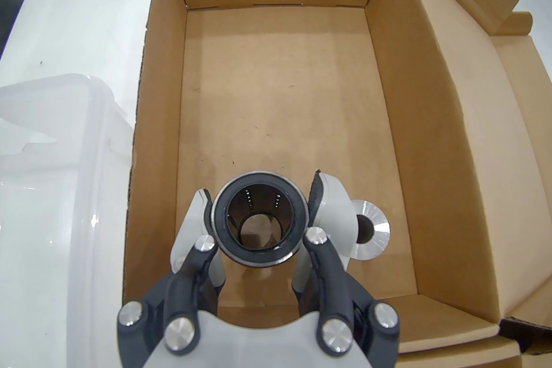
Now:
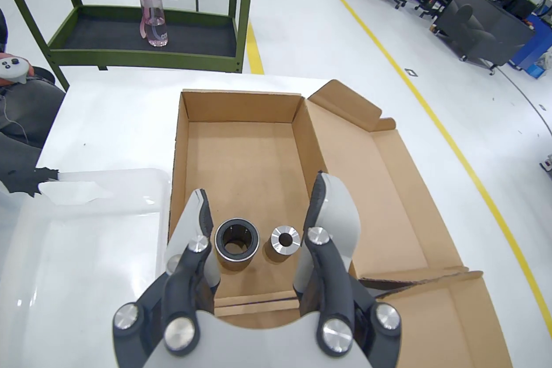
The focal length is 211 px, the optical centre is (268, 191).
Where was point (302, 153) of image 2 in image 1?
[384, 60]
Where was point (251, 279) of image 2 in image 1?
[289, 282]
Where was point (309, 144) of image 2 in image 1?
[407, 38]
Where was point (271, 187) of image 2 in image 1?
[327, 124]
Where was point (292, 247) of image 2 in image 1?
[373, 246]
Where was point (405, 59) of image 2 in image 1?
out of view
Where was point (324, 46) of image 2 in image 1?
out of view
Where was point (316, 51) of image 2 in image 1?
out of view
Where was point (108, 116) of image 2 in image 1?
[73, 16]
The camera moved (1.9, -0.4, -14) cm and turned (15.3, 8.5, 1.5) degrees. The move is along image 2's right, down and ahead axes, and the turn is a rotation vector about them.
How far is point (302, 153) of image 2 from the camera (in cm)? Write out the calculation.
Same point in image 1: (384, 60)
Lens distortion: too large to triangulate
Estimated depth ≈ 38.3 cm
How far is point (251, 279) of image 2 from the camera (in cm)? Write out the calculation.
Same point in image 1: (289, 282)
Lens distortion: small
Corrected for the turn = (289, 282) rotated by (-15.3, -8.5, -1.5) degrees = (262, 359)
Disparity in y = 359 - 279 = 80 px
Pixels from centre = 359 - 191 = 168 px
Depth = (focal length · move down - pixels from centre · move ahead) / disparity = (211 · (-0.4) - 168 · (-14)) / 80 = (-84.4 - (-2352)) / 80 = 2267.6 / 80 = 28.3 cm
